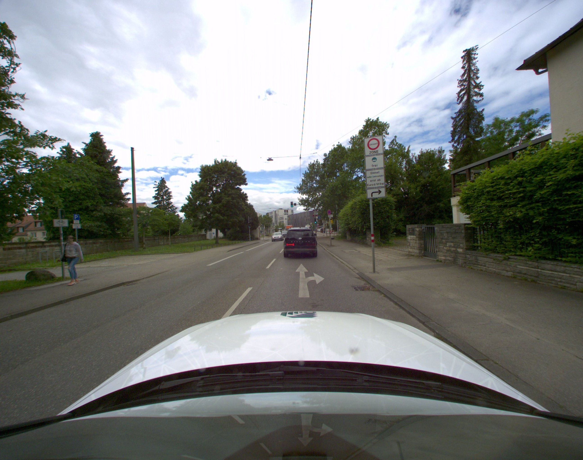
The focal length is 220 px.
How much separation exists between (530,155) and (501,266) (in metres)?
2.73

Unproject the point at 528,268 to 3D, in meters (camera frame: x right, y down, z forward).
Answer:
(5.44, 0.92, 5.10)

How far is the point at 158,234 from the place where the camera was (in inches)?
1225

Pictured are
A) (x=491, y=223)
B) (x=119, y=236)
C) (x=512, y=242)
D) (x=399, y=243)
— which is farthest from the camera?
(x=119, y=236)

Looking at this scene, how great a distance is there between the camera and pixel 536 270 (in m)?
4.89

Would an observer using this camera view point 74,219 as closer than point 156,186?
Yes

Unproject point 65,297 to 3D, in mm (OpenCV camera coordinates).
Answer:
(-6486, 1909, 6155)

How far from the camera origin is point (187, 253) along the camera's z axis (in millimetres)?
18576

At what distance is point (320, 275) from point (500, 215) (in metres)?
5.02

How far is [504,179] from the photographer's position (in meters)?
5.20

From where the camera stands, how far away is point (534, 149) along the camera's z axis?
5.05 metres

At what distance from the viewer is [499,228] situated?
5941mm

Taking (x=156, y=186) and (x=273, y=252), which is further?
(x=156, y=186)

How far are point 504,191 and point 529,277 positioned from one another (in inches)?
80.2

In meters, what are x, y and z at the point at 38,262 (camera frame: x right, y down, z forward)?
(-16.91, 2.19, 14.33)

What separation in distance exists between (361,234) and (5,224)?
62.2ft

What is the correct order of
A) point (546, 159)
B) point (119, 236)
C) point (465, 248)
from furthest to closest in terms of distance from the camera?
point (119, 236) → point (465, 248) → point (546, 159)

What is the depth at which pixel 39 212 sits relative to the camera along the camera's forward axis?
6356 millimetres

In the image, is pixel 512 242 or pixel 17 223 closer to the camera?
pixel 512 242

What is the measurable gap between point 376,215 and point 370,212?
49 centimetres

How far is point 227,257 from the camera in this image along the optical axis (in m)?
13.9

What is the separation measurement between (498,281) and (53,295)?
11897mm

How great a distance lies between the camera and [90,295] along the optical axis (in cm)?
668
